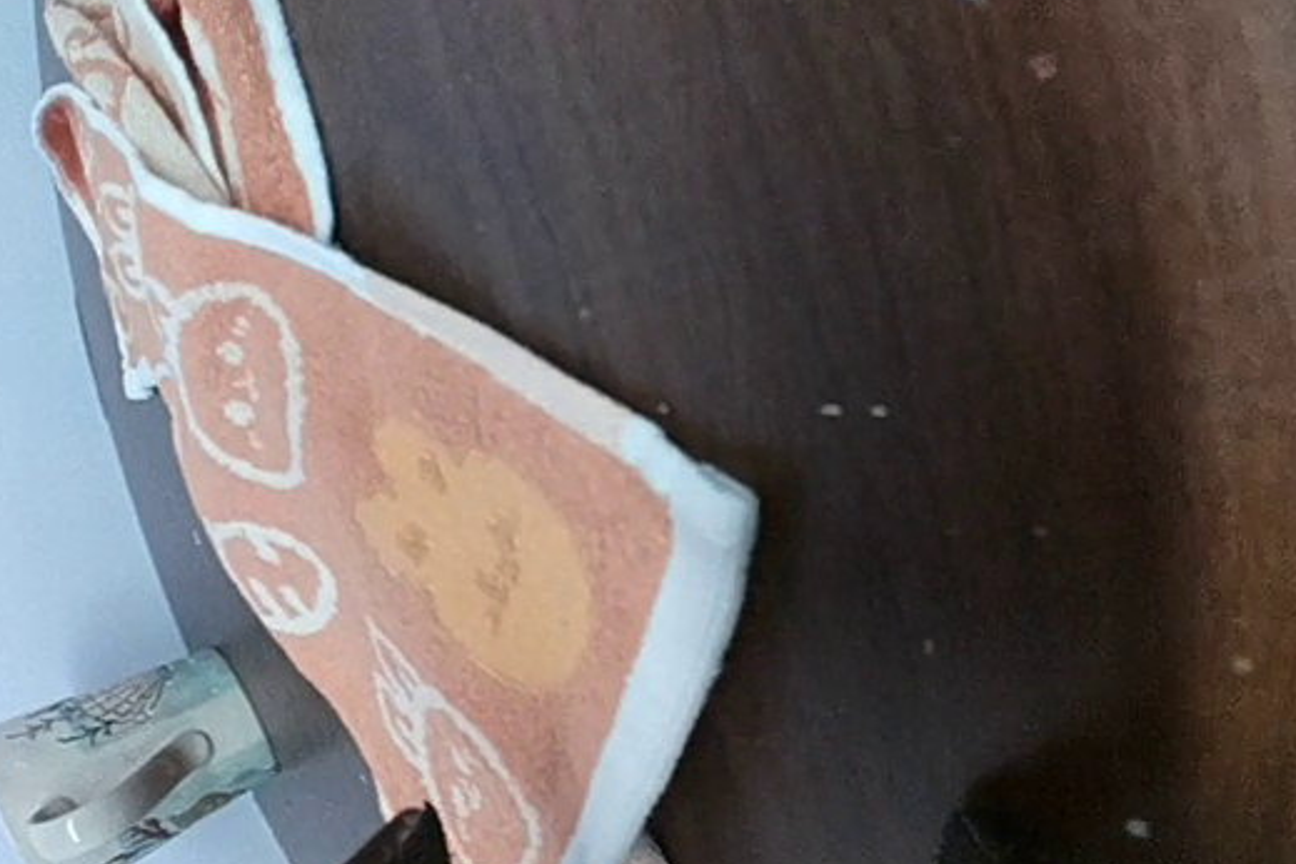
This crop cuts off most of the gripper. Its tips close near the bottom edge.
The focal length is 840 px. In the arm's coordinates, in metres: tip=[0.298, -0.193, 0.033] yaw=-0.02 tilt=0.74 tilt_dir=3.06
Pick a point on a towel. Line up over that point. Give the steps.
Towel: pixel (475, 548)
Going straight down, the gripper lands at: (802, 767)
Gap right in the picture ≈ -0.063 m
Gap up in the picture ≈ 0.013 m
Picture right, in the arm's axes = (cos(yaw), sin(yaw)) = (cos(-0.02), sin(-0.02)) = (1.000, -0.020)
Picture up, in the arm's axes = (-sin(yaw), cos(yaw)) = (0.020, 1.000)
Move = gap right × picture right + gap up × picture up = -0.063 × (1.000, -0.020) + 0.013 × (0.020, 1.000) = (-0.063, 0.014) m
Goal = tip + move = (0.298, -0.193) + (-0.063, 0.014) = (0.235, -0.179) m
Length of the move = √((-0.063)² + 0.014²) = 0.065 m
Lined up already (within 0.02 m)? 0.065 ≥ 0.02, so no
